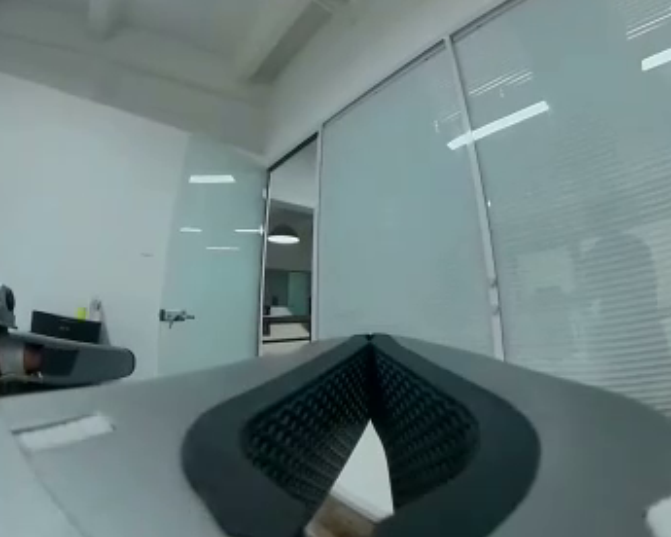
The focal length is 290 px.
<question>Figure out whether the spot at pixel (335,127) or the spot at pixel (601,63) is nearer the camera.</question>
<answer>spot at pixel (601,63)</answer>
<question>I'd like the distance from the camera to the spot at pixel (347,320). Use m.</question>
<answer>1.58</answer>
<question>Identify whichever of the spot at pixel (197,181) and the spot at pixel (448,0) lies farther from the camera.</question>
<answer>spot at pixel (197,181)</answer>
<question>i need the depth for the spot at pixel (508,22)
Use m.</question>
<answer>0.82</answer>
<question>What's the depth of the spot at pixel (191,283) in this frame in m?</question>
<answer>2.12</answer>
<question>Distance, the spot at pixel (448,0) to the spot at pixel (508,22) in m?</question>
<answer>0.45</answer>
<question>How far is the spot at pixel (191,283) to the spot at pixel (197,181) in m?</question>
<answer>0.77</answer>
